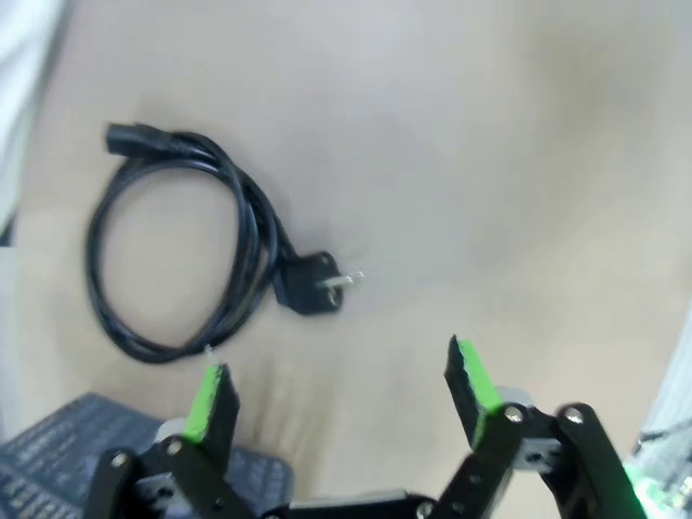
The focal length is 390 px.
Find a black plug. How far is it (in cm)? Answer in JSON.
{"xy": [308, 281], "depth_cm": 22.6}
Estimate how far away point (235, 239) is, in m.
0.251
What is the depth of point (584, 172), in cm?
23.7
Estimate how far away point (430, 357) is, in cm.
26.0
